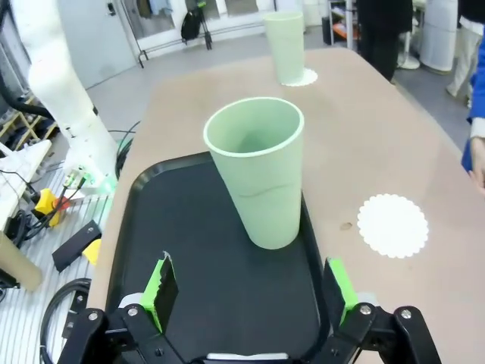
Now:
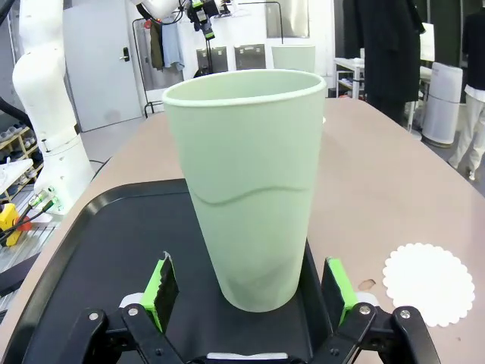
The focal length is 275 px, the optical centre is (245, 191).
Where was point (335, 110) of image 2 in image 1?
[325, 60]
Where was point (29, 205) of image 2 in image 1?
[65, 186]
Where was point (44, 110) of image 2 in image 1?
[64, 104]
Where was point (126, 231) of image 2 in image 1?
[170, 201]
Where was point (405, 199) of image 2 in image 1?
[381, 155]
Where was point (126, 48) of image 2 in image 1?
[110, 4]
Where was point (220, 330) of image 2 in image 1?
[252, 263]
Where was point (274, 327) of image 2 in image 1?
[285, 259]
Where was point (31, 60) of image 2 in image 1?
[43, 65]
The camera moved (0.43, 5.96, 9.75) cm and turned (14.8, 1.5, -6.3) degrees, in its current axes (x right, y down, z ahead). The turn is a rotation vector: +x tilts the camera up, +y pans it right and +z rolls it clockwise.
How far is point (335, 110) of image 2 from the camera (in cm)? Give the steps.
Same point in image 1: (325, 60)
Lens distortion: too large to triangulate
Estimated depth ≈ 59.7 cm
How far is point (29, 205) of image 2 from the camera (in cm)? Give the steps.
Same point in image 1: (65, 186)
Lens distortion: too large to triangulate
Estimated depth ≈ 51.0 cm
